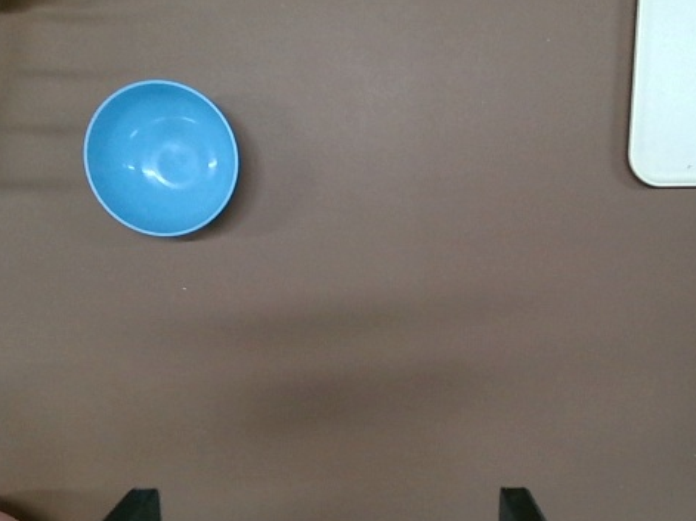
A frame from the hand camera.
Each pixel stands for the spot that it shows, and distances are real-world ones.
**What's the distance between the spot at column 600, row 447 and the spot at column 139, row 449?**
Approx. 0.495 m

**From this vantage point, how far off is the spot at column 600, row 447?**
Approx. 0.600 m

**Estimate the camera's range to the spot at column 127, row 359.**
Approx. 0.592 m

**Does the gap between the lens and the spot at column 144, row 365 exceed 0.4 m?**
Yep

